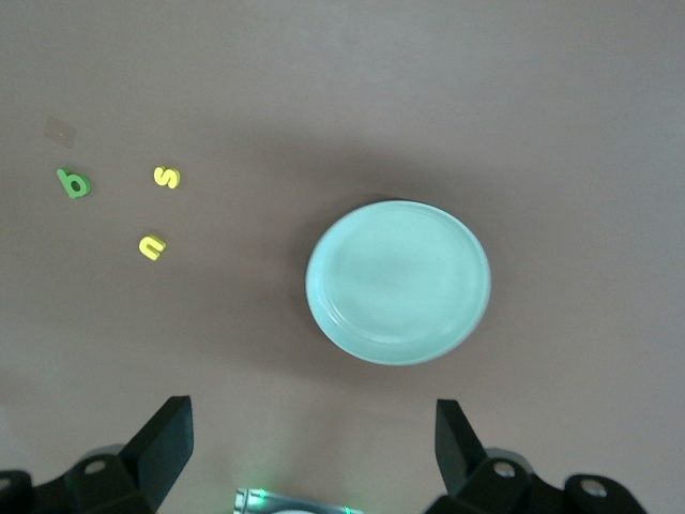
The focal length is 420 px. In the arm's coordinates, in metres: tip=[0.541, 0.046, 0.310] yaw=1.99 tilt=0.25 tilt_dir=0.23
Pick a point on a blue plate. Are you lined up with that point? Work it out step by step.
Blue plate: at (398, 273)
Spot straight below the gripper: (344, 220)
Offset right in the picture ≈ 0.059 m
Offset up in the picture ≈ -0.068 m
Picture right, in the arm's axes = (cos(yaw), sin(yaw)) = (cos(1.99), sin(1.99)) = (-0.407, 0.913)
Picture up, in the arm's axes = (-sin(yaw), cos(yaw)) = (-0.913, -0.407)
Move = offset right × picture right + offset up × picture up = 0.059 × (-0.407, 0.913) + (-0.068) × (-0.913, -0.407) = (0.038, 0.082) m
New position = tip + move = (0.541, 0.046) + (0.038, 0.082) = (0.579, 0.128) m
Length of the move = √(0.038² + 0.082²) = 0.090 m
Lined up (within 0.02 m)? 0.090 ≥ 0.02, so no
